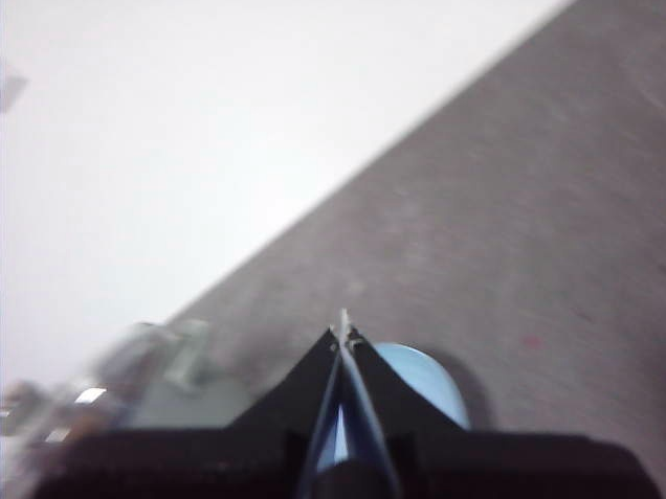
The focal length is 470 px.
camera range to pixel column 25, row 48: 744 millimetres
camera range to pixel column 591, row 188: 366 millimetres
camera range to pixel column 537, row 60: 606 millimetres
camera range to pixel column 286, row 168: 826 millimetres
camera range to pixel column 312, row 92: 755 millimetres
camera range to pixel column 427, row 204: 543 millimetres
